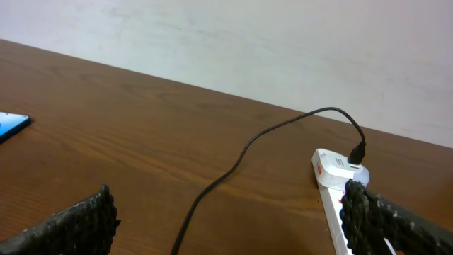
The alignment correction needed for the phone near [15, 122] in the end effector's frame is 334 millimeters to the left and 74 millimeters down.
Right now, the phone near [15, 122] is 428 millimeters from the gripper tips.
